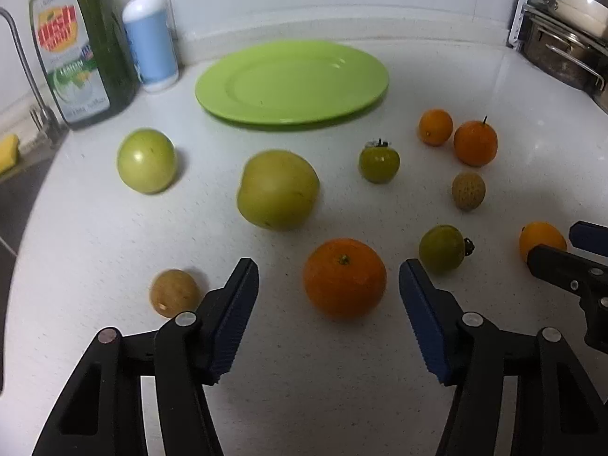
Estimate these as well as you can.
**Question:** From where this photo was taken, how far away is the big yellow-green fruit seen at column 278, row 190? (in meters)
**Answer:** Close to 0.154 meters.

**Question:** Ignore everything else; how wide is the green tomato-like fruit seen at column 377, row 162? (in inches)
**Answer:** 1.2 inches or so.

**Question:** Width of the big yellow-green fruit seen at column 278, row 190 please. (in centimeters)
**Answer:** About 4.4 centimeters across.

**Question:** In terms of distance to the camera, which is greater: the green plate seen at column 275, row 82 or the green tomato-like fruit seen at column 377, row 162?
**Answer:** The green plate lies farther out.

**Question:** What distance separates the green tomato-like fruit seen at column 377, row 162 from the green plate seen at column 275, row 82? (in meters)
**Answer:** Somewhere around 0.185 meters.

